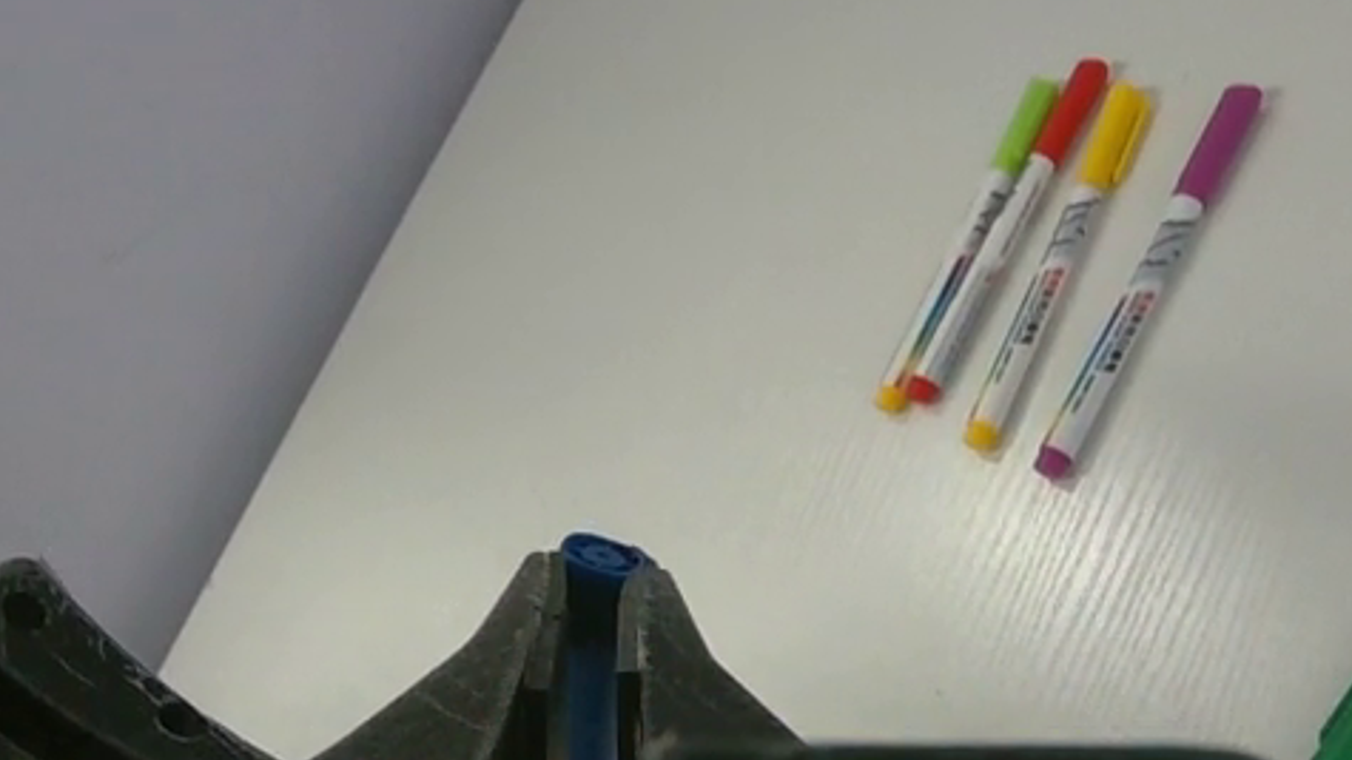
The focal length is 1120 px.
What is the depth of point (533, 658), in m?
0.105
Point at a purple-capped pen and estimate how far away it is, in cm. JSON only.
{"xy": [1216, 149], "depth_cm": 35.4}
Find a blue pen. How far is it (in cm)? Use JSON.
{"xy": [596, 567], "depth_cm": 13.9}
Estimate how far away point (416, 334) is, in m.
0.708
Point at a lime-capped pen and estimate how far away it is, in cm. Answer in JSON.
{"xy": [1040, 98], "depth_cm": 41.6}
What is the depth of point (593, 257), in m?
0.600
